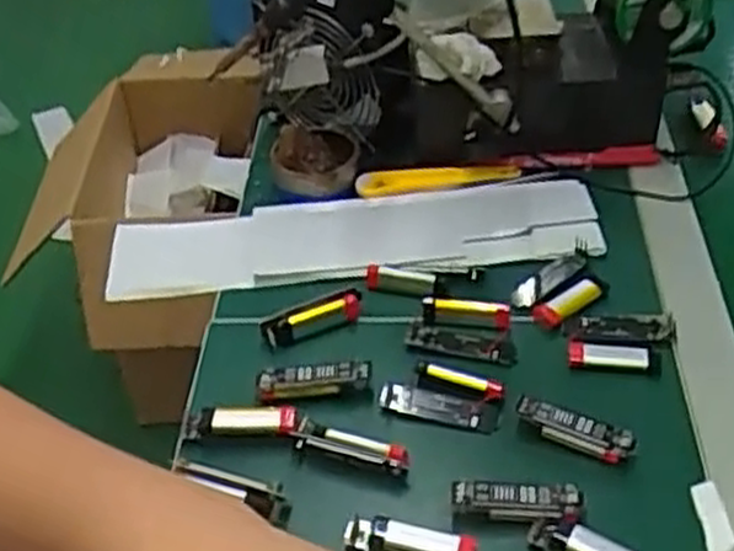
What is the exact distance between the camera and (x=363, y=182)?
0.72 m

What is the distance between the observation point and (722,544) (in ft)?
1.58

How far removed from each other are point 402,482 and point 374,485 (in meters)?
0.02

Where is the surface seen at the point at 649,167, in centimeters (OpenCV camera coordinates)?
(22.0, -8.4, 73.7)

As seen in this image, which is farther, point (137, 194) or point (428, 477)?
point (137, 194)

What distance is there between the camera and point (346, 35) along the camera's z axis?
27.87 inches

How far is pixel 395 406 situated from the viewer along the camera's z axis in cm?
56.5

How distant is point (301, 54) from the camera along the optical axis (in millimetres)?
687

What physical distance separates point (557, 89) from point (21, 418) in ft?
1.59

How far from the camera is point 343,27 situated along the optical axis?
70.2 centimetres

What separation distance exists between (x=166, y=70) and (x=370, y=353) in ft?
4.12

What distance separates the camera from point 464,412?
555mm

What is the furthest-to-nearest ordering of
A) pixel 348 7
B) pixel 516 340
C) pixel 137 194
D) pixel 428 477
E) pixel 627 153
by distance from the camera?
pixel 137 194 > pixel 627 153 > pixel 348 7 > pixel 516 340 > pixel 428 477

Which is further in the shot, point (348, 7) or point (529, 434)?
point (348, 7)

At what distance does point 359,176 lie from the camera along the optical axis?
72.0 cm

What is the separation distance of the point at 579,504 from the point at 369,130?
39.4 cm

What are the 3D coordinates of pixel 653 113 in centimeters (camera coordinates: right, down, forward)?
(22.9, -12.9, 75.7)

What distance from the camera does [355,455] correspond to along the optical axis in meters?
0.53

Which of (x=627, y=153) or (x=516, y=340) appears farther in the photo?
(x=627, y=153)

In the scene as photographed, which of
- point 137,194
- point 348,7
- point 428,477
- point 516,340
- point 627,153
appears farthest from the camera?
point 137,194

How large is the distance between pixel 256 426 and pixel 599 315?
23.1cm

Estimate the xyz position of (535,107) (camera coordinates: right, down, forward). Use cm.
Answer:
(13.3, -13.3, 75.6)
